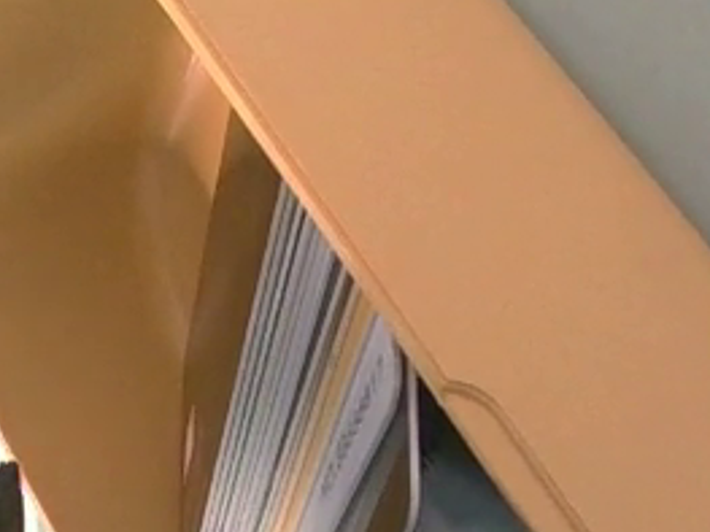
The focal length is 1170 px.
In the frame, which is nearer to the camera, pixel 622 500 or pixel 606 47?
pixel 622 500

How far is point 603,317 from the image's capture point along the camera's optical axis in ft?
0.355

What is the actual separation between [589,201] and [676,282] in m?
0.011

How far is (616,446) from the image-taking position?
10.0cm

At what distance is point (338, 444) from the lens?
0.444 feet

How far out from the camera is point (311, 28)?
0.116 meters

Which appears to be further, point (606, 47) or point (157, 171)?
point (157, 171)

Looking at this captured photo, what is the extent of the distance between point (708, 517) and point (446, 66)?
50 mm

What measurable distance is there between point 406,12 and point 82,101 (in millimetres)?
67

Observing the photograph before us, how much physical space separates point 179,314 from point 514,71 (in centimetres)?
8.3

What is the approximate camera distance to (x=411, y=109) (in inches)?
4.53

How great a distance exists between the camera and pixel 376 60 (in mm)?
117

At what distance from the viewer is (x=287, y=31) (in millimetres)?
115

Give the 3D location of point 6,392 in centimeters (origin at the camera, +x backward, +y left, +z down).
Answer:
(-17.7, 5.5, 2.0)

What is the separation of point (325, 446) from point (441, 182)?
0.138 ft

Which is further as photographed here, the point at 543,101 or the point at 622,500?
the point at 543,101

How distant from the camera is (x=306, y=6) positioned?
11.8 cm

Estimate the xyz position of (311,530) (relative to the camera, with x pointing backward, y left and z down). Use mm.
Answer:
(-141, 6, 32)

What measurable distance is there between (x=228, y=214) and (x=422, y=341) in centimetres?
7.9

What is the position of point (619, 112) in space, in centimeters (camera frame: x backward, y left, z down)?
(-13.0, -2.7, -1.6)

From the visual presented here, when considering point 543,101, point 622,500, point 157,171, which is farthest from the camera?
point 157,171

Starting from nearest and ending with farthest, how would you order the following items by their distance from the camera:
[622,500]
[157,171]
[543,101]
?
[622,500], [543,101], [157,171]

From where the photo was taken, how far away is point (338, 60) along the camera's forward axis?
11.5 cm
